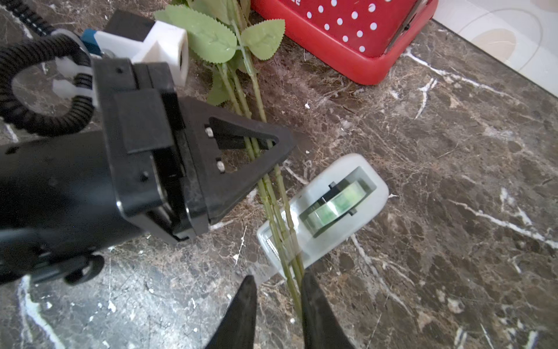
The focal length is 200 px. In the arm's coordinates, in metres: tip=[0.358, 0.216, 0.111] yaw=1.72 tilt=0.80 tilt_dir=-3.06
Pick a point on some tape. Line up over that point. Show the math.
Tape: pixel (362, 187)
Going straight down, the gripper lands at: (271, 265)
Offset right in the image ≈ 0.073 m
Offset up in the image ≈ 0.061 m
Image right, in the arm's axes = (cos(yaw), sin(yaw)) = (cos(1.72), sin(1.72)) = (-0.149, 0.989)
Image up, in the arm's axes = (-sin(yaw), cos(yaw)) = (-0.989, -0.149)
Move = offset right · image right + offset up · image up = 0.073 · (-0.149, 0.989) + 0.061 · (-0.989, -0.149) = (-0.071, 0.063) m
Goal = tip + move = (0.358, 0.216) + (-0.071, 0.063) = (0.287, 0.279) m
Length of the move = √((-0.071)² + 0.063²) = 0.095 m
Lined up before the move (within 0.02 m)? 0.095 ≥ 0.02, so no
